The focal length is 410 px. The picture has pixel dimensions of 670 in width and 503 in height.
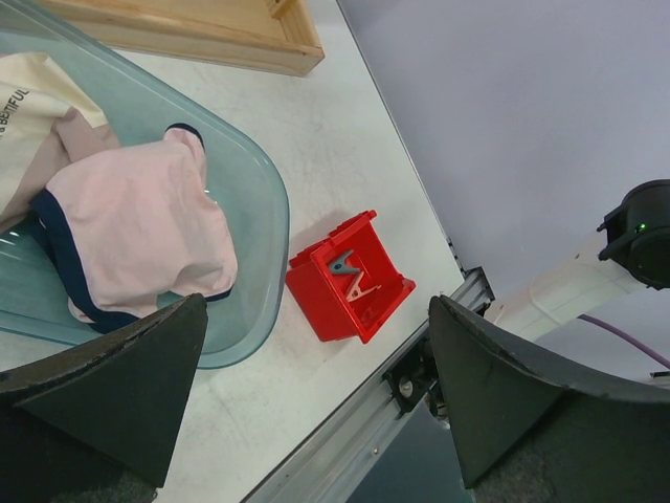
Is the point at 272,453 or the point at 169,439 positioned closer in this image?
the point at 169,439

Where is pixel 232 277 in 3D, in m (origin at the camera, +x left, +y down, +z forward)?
(0.101, 0.021, 0.415)

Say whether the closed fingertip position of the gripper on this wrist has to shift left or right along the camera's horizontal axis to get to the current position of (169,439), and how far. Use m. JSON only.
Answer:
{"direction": "left", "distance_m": 0.042}

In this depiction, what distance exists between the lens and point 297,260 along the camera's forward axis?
0.502 metres

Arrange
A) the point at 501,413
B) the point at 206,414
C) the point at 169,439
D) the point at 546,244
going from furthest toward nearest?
the point at 546,244
the point at 206,414
the point at 169,439
the point at 501,413

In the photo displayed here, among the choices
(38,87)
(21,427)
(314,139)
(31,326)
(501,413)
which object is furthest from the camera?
(314,139)

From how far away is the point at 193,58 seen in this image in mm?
508

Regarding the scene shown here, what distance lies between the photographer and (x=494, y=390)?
0.301 feet

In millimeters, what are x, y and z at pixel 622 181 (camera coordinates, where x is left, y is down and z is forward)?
(-481, -123, 676)

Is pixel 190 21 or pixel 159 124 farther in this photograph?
pixel 190 21

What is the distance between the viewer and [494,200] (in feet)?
2.655

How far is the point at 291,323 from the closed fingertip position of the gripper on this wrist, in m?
0.360

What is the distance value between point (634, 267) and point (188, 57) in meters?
0.537

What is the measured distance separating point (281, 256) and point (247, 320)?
7.0 cm

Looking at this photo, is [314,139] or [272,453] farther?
[314,139]

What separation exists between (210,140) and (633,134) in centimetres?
65.0

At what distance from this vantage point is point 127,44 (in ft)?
1.453

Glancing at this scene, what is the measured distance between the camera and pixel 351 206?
64.6 centimetres

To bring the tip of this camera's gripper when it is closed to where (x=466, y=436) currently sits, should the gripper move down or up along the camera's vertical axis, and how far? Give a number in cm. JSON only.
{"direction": "down", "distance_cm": 3.2}

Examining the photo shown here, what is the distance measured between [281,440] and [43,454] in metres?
0.412

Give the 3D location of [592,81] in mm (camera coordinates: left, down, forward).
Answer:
(-419, -283, 658)

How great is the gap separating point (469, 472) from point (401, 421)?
0.512 meters

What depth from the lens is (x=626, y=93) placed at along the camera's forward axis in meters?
0.637

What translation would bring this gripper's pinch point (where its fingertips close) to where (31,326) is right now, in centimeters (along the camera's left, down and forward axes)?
(17.8, 2.6, 9.8)

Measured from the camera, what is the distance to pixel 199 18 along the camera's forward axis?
1.748 feet

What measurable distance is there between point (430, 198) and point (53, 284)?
71.9 centimetres

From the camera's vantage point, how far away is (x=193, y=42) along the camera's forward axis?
1.576ft
